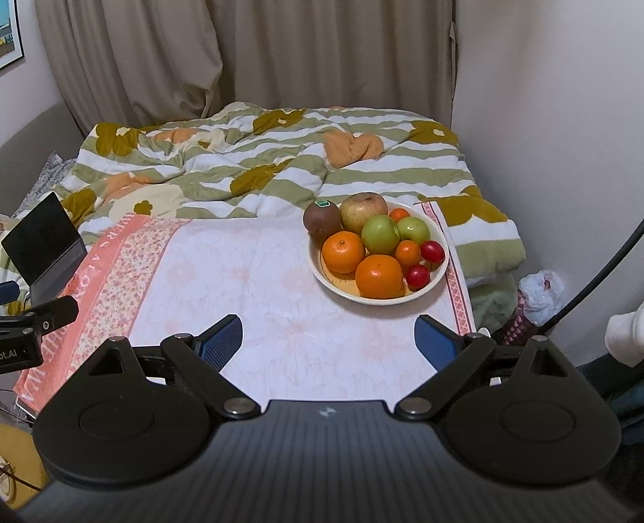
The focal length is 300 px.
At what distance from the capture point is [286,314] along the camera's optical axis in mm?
386

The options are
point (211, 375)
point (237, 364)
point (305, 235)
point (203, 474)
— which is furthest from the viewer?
point (305, 235)

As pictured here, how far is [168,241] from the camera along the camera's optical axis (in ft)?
1.61

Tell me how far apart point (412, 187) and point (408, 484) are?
0.89m

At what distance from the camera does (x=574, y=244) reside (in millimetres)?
588

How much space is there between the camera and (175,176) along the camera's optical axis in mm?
1008

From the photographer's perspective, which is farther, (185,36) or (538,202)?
(185,36)

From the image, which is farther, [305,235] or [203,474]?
[305,235]

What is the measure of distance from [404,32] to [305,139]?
77.9cm

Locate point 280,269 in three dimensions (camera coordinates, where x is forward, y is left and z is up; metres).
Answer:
(0.439, 0.066, -0.032)

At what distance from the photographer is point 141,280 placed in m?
0.43

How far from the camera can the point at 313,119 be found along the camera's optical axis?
1.20 meters

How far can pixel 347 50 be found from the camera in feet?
4.00

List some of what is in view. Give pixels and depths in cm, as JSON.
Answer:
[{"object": "big apple", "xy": [364, 211], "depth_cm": 42.2}, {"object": "brown kiwi", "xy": [322, 221], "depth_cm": 41.1}, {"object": "white bowl", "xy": [368, 299], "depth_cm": 35.2}, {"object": "pink flowery cloth", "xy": [257, 281], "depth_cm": 42.4}, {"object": "striped blanket", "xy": [262, 169], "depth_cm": 92.9}]

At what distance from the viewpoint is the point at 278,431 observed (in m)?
0.05

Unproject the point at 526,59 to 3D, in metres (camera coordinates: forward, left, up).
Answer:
(0.630, -0.618, 0.579)

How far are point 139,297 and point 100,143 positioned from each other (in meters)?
1.05

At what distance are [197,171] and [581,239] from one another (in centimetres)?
122.6
